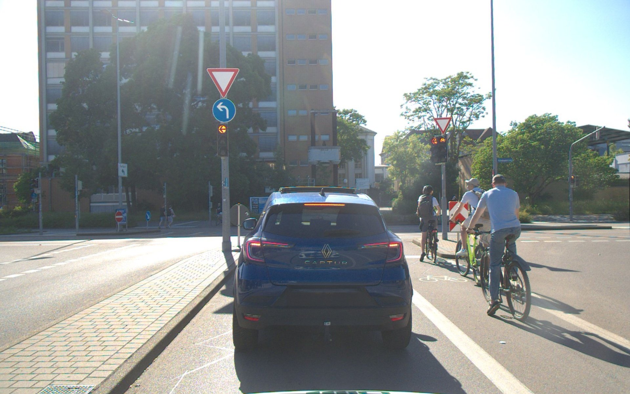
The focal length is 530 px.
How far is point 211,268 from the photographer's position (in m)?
10.4

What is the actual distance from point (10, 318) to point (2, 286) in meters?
3.32

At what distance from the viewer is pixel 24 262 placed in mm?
14266

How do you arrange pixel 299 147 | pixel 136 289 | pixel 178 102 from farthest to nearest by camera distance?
pixel 299 147
pixel 178 102
pixel 136 289

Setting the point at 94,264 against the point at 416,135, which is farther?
the point at 416,135

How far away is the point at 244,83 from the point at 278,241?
52100 mm

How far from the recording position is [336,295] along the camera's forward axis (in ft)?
16.2

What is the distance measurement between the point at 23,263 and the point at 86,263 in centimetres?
184

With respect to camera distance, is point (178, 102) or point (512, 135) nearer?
point (512, 135)

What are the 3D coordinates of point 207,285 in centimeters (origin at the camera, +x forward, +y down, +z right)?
(837, 138, -178)

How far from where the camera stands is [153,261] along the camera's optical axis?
42.5ft

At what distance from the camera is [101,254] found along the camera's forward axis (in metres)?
15.4

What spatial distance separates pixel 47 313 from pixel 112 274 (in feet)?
11.3

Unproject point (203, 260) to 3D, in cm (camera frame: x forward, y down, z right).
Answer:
(1155, 139, -255)

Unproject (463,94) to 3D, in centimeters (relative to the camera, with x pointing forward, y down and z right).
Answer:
(7116, -1271, 1921)

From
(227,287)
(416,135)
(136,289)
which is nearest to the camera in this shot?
(136,289)

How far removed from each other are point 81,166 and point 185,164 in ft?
30.2

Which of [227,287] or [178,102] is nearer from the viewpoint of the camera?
[227,287]

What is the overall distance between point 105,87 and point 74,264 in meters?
40.4

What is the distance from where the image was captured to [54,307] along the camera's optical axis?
7.54 meters

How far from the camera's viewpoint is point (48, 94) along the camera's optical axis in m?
77.8

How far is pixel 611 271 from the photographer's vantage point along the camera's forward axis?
1082cm

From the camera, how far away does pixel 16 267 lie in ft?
41.9
